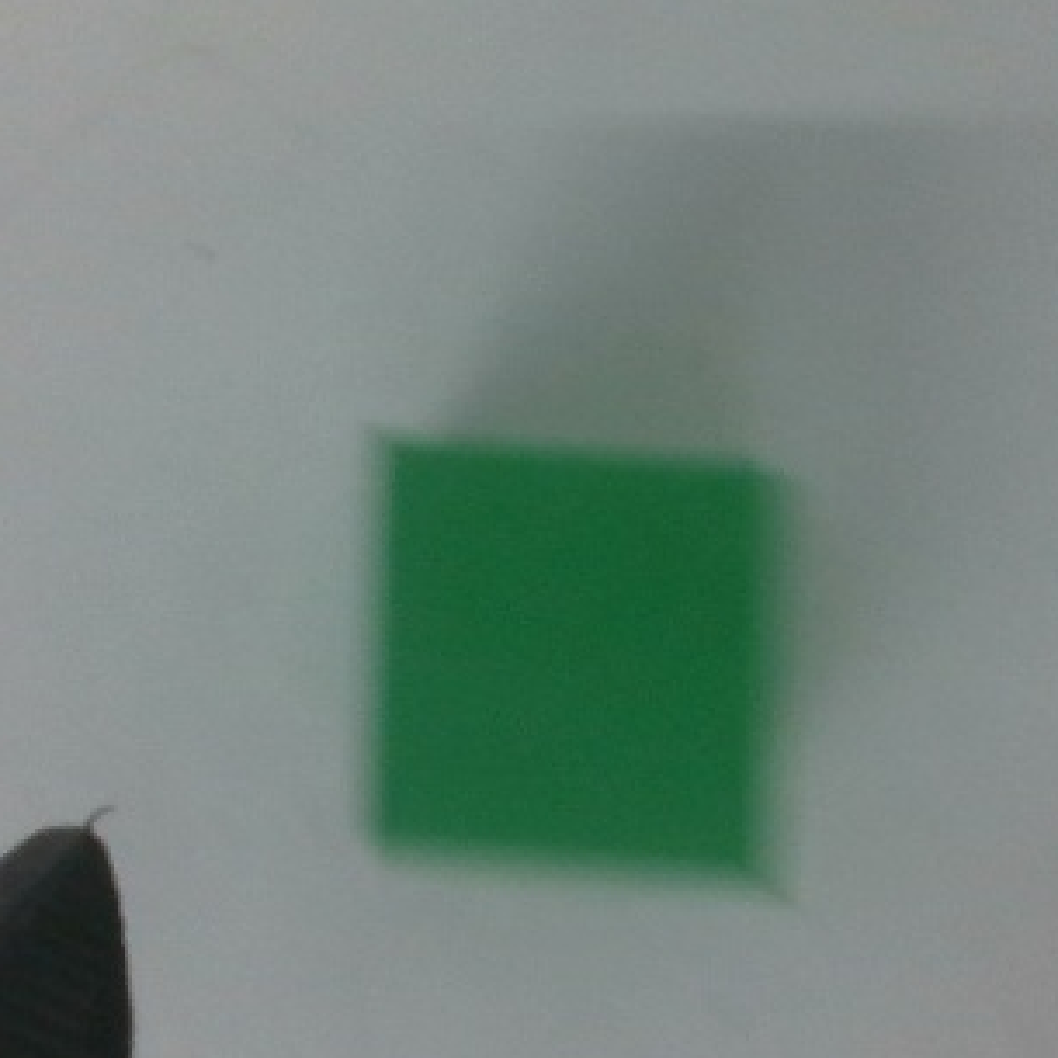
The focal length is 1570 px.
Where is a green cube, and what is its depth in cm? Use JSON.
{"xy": [577, 563], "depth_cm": 22.5}
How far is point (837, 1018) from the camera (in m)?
0.234
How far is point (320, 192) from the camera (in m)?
0.237
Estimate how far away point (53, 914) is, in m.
0.103
